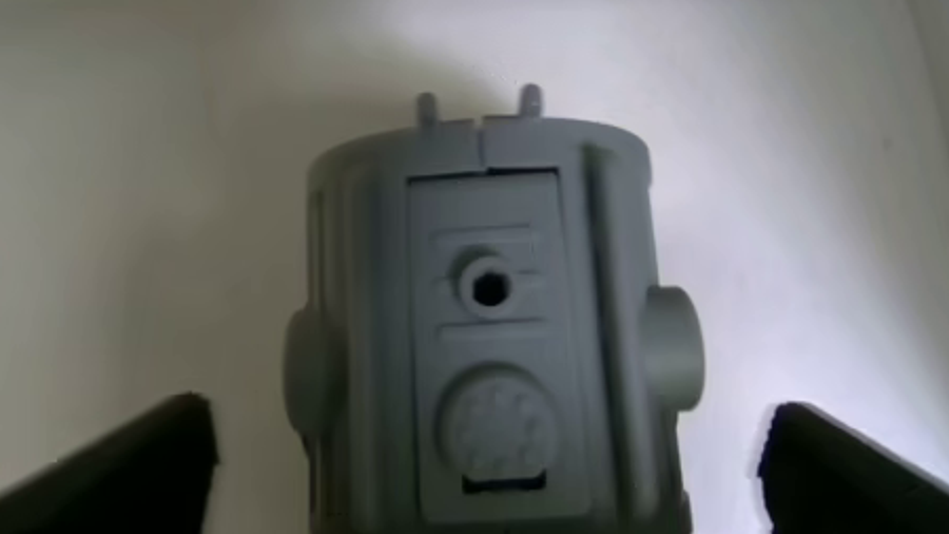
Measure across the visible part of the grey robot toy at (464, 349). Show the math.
True span: about 5.3 cm
Edge pixels: (287, 349), (701, 349)
Span in pixels = 701 - 287 = 414 px
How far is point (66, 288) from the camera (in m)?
0.138
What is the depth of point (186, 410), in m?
0.090
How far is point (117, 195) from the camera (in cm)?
14.3
